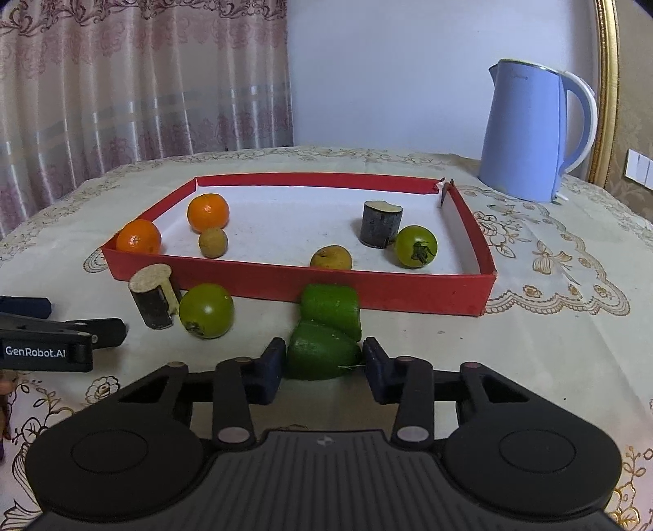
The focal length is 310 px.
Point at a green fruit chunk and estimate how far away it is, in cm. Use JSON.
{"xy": [320, 353], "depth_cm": 14.2}
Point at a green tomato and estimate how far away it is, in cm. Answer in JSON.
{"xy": [416, 244], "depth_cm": 22.1}
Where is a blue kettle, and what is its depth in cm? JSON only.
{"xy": [525, 163], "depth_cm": 37.9}
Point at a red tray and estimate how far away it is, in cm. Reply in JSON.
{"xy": [456, 290], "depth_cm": 17.9}
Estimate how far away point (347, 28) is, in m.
0.910
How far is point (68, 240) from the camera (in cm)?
31.0
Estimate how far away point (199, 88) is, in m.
0.867
